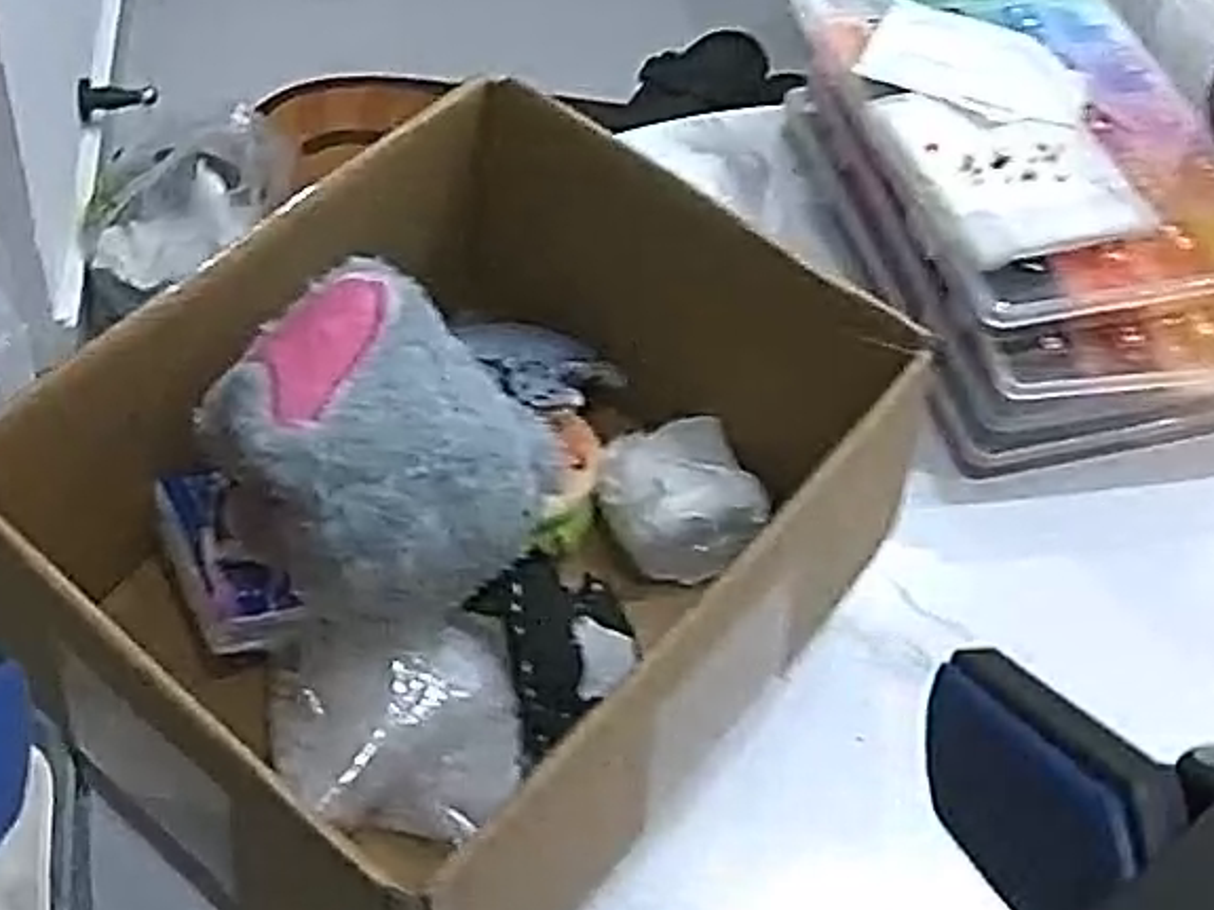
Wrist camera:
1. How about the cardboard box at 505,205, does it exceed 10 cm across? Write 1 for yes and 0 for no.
1
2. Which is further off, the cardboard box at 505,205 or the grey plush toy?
The cardboard box, by depth.
